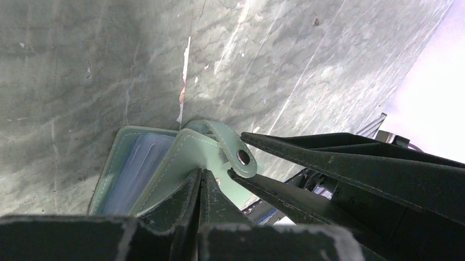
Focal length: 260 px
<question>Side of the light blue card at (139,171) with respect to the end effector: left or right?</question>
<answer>Left</answer>
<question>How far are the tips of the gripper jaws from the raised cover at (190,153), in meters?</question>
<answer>0.022 m</answer>
